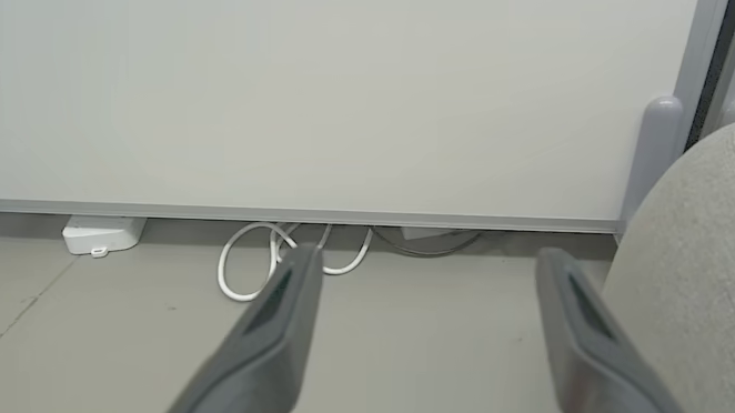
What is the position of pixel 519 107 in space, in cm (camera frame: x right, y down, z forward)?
(16.3, -10.8, 58.0)

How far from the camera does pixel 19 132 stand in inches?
28.03

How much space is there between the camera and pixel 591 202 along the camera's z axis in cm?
63.1

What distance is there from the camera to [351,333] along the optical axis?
0.631m

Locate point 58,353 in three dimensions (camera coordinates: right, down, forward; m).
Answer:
(-0.348, 0.167, 0.641)

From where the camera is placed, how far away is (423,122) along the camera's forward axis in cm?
61.0

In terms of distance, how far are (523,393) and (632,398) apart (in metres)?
0.517

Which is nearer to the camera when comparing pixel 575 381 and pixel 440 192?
pixel 575 381

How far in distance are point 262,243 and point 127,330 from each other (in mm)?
203

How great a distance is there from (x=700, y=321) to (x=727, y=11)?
0.414 m

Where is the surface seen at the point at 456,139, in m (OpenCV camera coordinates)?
(0.101, -0.076, 0.614)

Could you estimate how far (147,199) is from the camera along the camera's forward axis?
739 mm

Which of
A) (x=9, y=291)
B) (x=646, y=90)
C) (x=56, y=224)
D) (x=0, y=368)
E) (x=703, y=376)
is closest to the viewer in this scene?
(x=703, y=376)

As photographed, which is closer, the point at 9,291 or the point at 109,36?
the point at 109,36

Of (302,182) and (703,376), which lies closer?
(703,376)

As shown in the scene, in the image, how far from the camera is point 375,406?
545 mm

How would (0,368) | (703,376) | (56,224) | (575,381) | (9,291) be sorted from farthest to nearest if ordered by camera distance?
(56,224), (9,291), (0,368), (703,376), (575,381)

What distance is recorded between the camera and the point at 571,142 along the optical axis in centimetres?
59.3

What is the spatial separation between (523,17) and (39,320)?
0.657m

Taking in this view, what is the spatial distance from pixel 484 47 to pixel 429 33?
0.190 feet

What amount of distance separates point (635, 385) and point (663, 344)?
215mm

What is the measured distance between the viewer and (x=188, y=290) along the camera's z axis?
0.713 metres

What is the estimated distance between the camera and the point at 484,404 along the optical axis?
1.754ft
